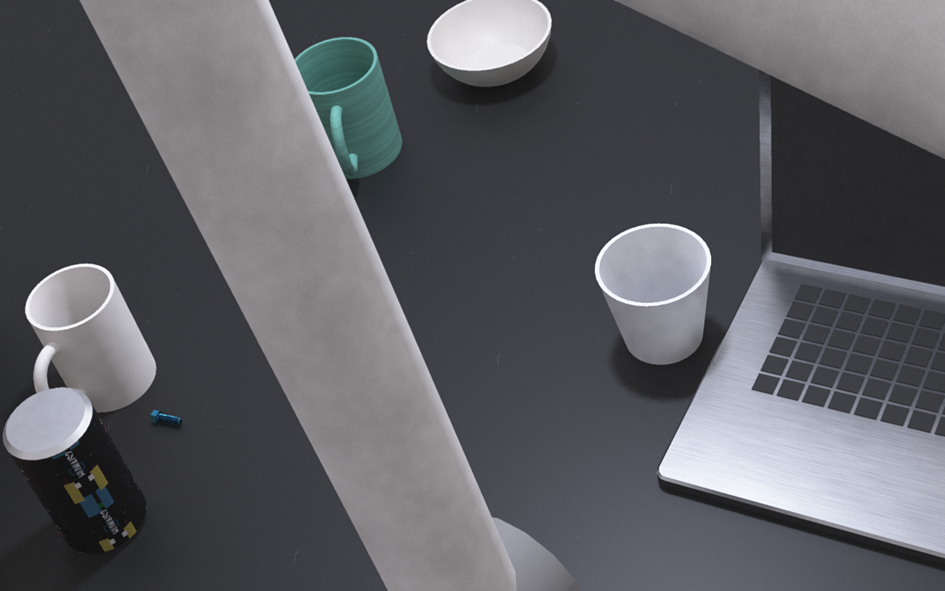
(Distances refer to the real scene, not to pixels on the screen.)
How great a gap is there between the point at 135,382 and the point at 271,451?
0.462 feet

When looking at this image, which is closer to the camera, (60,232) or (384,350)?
(384,350)

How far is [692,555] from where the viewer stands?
1.059m

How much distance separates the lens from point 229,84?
0.627 meters

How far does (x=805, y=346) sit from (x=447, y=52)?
506 millimetres

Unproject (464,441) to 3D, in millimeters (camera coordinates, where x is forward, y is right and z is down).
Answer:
(1169, -6, 110)

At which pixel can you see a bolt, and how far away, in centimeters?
[165,418], 123.7 centimeters

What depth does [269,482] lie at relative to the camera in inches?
46.39

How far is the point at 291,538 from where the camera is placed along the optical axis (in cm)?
113.6

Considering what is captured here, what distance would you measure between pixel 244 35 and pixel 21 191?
93.6cm

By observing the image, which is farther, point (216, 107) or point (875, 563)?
point (875, 563)

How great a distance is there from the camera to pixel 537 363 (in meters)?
1.210

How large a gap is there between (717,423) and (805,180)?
19.6 cm

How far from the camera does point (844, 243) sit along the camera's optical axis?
117.7cm

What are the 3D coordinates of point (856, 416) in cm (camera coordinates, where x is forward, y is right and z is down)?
(109.9, 27.1, 8.5)

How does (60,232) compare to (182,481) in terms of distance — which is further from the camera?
(60,232)

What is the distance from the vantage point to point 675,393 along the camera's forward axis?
116.2 cm

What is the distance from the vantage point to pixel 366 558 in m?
1.111

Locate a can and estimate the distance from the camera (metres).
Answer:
(75,470), 1.094 metres
